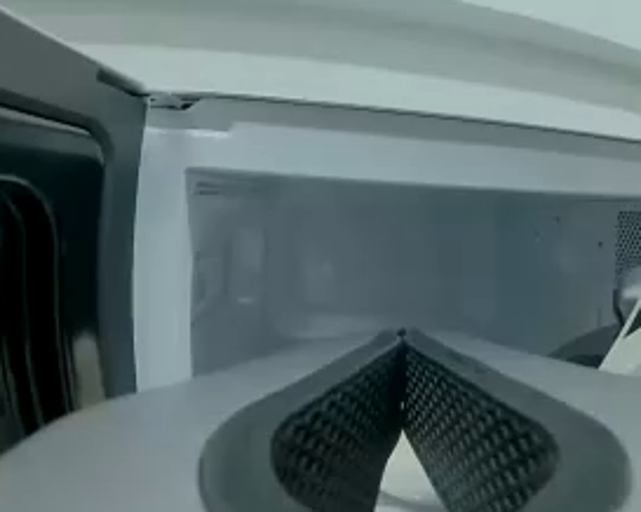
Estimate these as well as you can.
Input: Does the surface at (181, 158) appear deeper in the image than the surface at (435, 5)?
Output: no
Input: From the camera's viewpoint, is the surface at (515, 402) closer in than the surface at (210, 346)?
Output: yes
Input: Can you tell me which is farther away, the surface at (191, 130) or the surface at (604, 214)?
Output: the surface at (604, 214)
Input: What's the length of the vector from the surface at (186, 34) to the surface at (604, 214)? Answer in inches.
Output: roughly 38.9 inches
